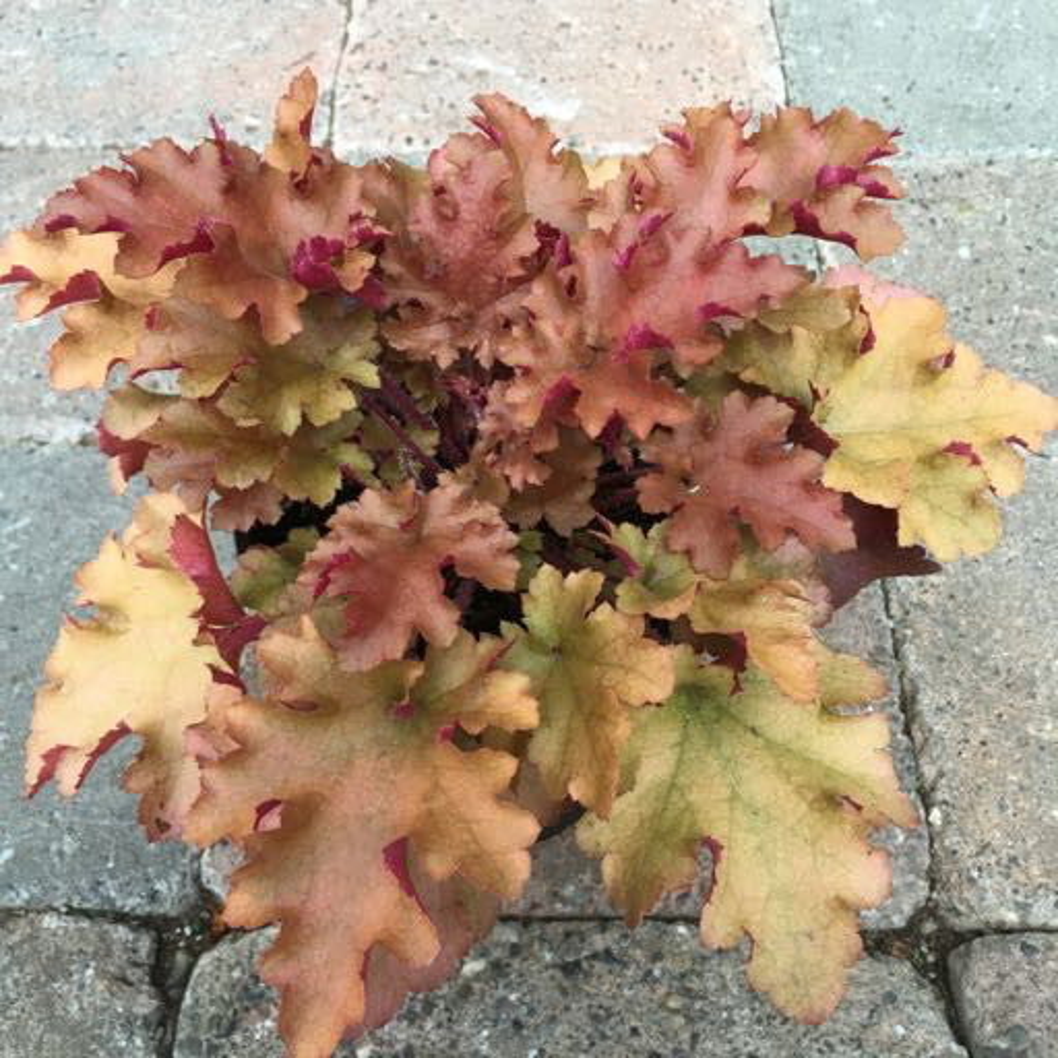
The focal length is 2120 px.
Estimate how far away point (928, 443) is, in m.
0.540
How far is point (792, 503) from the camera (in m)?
0.496
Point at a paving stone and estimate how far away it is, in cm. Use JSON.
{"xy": [581, 877], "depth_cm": 60.7}
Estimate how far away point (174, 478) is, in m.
0.517
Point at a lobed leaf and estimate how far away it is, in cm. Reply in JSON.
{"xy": [761, 821], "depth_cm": 50.5}
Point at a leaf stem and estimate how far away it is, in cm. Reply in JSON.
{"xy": [403, 437], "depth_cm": 53.5}
